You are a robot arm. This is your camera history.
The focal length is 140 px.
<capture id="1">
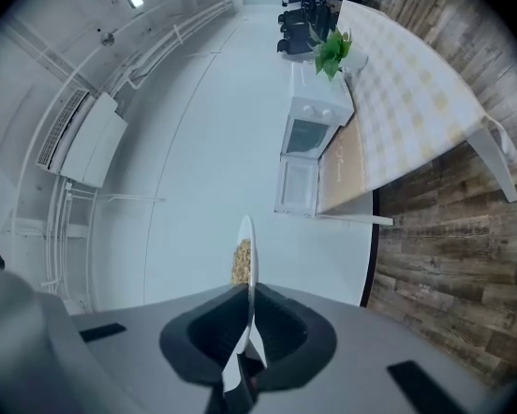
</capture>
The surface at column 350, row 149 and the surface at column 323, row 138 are 22 centimeters apart.
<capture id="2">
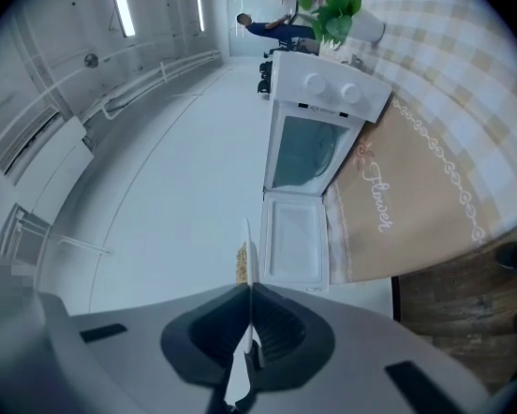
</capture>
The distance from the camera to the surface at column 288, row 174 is 59 centimeters.
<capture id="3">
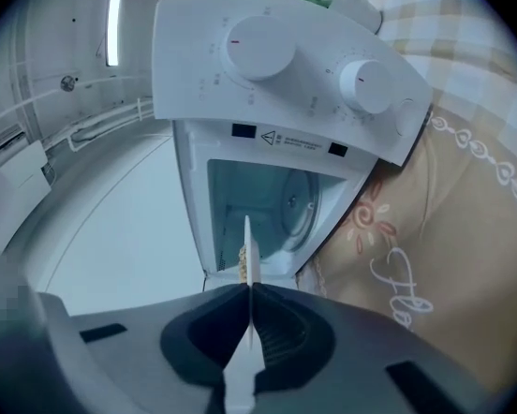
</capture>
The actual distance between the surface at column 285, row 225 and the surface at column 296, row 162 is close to 24 centimeters.
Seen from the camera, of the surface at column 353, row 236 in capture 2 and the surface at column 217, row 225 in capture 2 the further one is the surface at column 217, row 225 in capture 2.
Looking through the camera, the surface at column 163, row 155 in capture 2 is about 115 centimeters away.
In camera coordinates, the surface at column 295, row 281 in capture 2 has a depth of 41 centimeters.
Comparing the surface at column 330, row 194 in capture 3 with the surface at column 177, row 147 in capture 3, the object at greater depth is the surface at column 330, row 194 in capture 3.
